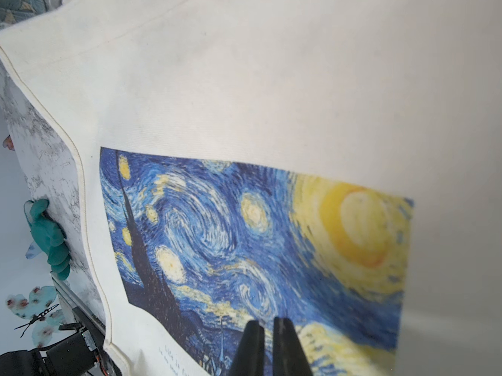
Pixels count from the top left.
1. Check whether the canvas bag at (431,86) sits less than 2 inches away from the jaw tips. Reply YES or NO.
NO
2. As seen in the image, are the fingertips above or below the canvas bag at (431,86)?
below
